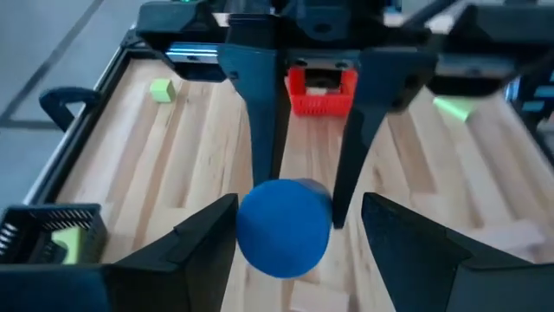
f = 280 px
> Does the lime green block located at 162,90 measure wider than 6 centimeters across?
no
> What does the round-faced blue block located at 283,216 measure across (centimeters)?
3.1 centimeters
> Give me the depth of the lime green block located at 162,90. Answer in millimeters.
The camera is 488 millimeters from the lime green block located at 162,90.
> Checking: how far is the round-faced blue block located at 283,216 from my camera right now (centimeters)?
It's 9.3 centimeters away.
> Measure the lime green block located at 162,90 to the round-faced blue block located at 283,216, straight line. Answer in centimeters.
roughly 46.6 centimeters
